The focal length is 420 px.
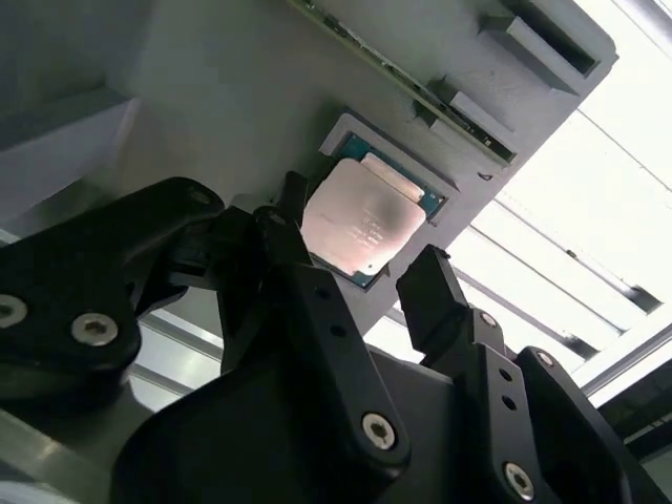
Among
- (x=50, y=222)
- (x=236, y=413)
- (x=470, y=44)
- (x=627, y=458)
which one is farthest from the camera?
(x=50, y=222)

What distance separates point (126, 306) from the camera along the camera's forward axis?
0.225 feet

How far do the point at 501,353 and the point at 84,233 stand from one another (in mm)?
99

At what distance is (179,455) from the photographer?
55 mm

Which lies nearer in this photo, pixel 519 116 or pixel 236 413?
pixel 236 413

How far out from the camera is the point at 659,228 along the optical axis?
19.2cm

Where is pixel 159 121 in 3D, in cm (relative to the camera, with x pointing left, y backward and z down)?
(7.0, -16.4, -5.1)

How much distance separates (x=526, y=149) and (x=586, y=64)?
40mm

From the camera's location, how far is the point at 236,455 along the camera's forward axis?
0.059 m

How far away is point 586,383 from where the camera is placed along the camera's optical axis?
0.240 meters

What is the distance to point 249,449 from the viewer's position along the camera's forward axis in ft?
0.198

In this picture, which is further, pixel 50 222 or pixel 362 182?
pixel 50 222

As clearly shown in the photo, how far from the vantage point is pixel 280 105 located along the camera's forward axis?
161 millimetres

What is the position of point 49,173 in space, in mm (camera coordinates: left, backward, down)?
(88, -127, -24)

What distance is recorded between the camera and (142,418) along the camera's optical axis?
0.062 m

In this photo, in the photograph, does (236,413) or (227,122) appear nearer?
(236,413)

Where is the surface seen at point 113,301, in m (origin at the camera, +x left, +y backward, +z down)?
(0.036, -0.068, 0.009)

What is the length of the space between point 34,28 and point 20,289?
0.136 m

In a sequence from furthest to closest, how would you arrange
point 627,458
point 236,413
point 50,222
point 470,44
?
point 50,222
point 470,44
point 627,458
point 236,413

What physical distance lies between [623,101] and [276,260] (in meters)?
0.158

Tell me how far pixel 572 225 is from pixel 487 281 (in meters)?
0.047

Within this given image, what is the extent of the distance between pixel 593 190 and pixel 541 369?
0.375ft

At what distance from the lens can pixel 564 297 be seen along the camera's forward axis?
8.34 inches
